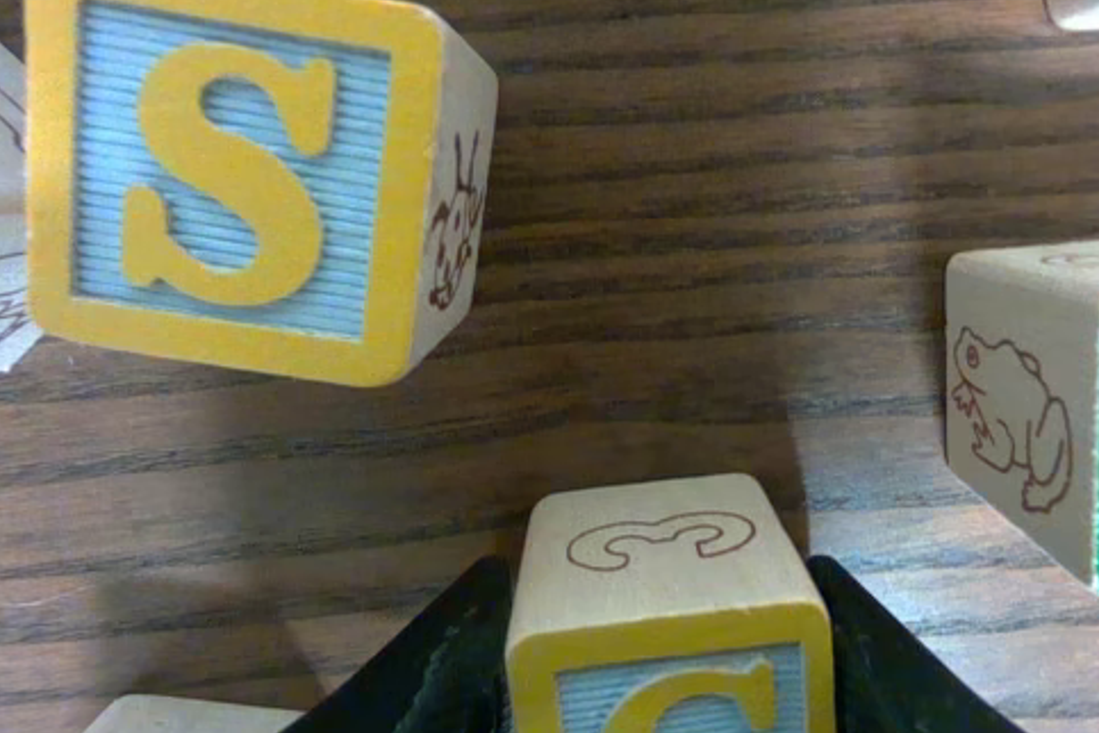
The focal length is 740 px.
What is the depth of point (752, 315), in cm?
9.1
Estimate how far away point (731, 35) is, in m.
0.085
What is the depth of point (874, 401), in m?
0.095
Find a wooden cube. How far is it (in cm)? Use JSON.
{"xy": [670, 654], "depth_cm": 6.7}
